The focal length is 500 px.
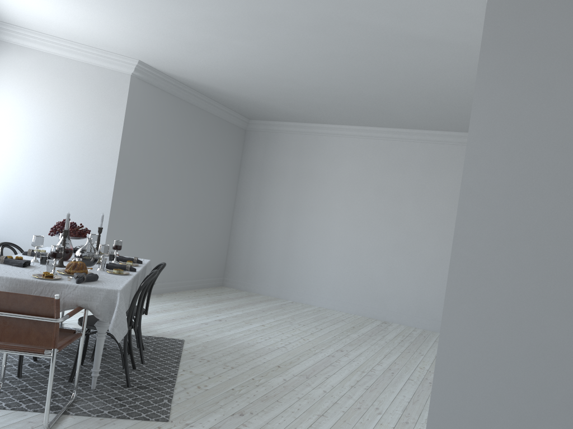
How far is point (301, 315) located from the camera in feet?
26.2

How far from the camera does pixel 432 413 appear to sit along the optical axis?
6.61 ft

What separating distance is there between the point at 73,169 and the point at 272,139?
4.14m

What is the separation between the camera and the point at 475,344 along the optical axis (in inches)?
77.6

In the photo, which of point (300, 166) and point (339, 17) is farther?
point (300, 166)

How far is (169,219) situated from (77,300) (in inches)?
191

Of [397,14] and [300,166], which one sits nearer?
[397,14]

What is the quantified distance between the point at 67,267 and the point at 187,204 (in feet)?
15.9

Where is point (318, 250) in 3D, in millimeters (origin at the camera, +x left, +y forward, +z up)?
(-585, 9184, -668)

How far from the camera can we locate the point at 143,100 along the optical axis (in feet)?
23.4

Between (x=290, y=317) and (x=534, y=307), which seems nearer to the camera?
(x=534, y=307)

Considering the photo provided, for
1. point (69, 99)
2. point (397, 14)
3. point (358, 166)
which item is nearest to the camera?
point (397, 14)

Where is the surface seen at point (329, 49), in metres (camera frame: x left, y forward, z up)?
(-0.46, 5.31, 1.76)

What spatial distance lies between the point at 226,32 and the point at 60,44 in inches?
99.0

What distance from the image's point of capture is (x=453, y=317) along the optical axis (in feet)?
6.60

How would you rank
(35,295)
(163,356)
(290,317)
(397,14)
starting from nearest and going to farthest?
(35,295), (397,14), (163,356), (290,317)

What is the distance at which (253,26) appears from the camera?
4964mm

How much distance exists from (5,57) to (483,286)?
6348 millimetres

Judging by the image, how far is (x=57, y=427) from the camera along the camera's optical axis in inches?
120

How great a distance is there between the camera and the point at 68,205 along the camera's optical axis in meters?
6.57

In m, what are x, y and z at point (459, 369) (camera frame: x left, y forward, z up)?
(-0.69, 1.99, -0.62)

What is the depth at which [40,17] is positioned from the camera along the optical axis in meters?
5.62

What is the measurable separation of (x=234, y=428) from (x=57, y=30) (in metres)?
5.11
